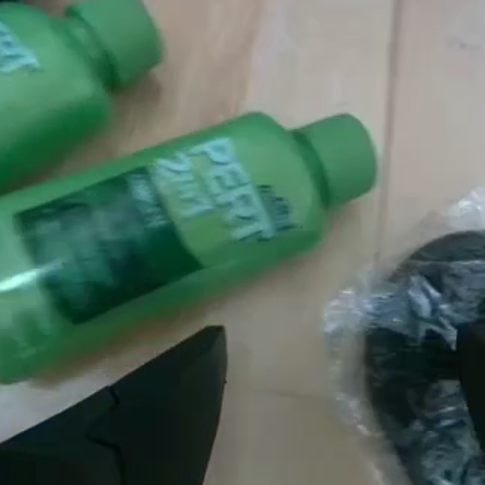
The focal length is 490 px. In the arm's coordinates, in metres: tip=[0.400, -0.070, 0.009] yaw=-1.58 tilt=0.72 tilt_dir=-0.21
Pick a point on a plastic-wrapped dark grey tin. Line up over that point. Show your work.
Plastic-wrapped dark grey tin: pixel (418, 367)
Spot straight below the gripper: (331, 353)
Gap right in the image ≈ 0.022 m
Gap up in the image ≈ -0.004 m
Image right, in the arm's axes = (cos(yaw), sin(yaw)) = (cos(-1.58), sin(-1.58)) = (-0.009, -1.000)
Image up, in the arm's axes = (-sin(yaw), cos(yaw)) = (1.000, -0.009)
Move = gap right × image right + gap up × image up = 0.022 × (-0.009, -1.000) + (-0.004) × (1.000, -0.009) = (-0.004, -0.022) m
Target = tip + move = (0.400, -0.070) + (-0.004, -0.022) = (0.396, -0.092) m
Length of the move = √((-0.004)² + (-0.022)²) = 0.022 m
Lined up before the move (within 0.02 m)? 0.022 ≥ 0.02, so no
